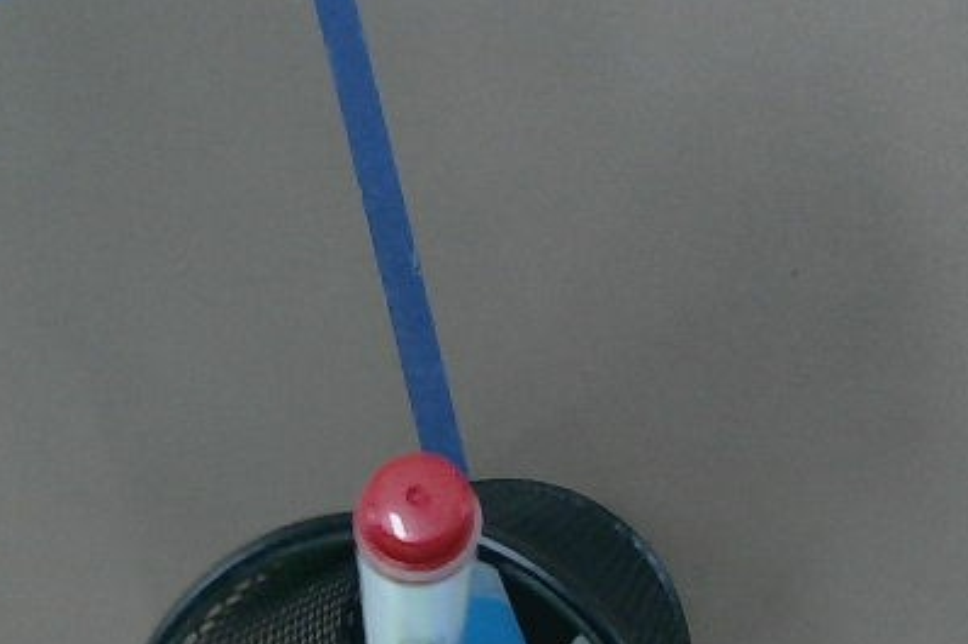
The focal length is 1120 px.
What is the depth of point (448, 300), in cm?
26.6
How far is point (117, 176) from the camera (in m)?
0.283
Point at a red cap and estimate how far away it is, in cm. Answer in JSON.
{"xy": [417, 513], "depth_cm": 13.6}
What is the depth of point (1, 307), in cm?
28.8
